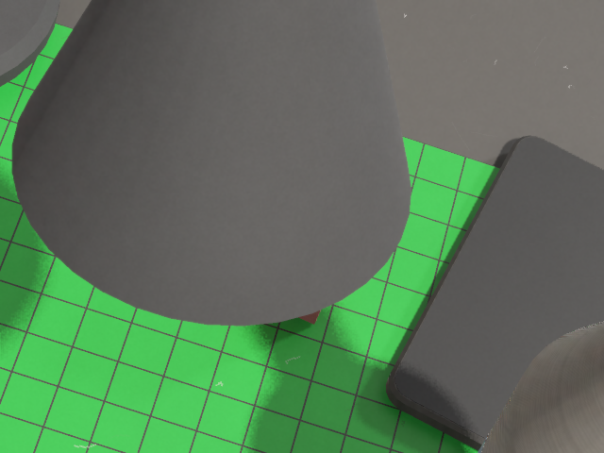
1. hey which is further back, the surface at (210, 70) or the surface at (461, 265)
The surface at (461, 265).
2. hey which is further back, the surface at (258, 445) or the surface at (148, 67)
The surface at (258, 445).
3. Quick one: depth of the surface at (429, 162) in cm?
90.6 centimetres.
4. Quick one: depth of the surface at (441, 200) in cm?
89.7 centimetres.
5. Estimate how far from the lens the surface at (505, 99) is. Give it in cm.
93.5 centimetres.
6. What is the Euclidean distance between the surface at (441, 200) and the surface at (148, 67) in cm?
40.7 centimetres.
